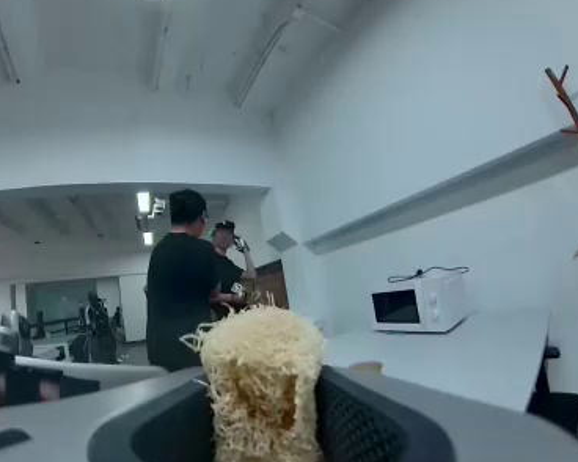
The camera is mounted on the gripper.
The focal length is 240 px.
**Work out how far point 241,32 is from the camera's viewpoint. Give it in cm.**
roughly 181.3 centimetres

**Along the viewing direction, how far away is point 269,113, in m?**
roughly 2.760 metres

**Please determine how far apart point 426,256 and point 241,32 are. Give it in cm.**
roughly 239.5 centimetres

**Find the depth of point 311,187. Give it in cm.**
roughly 220.8 centimetres

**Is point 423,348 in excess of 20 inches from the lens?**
yep

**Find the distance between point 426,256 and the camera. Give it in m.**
roughly 1.440 metres

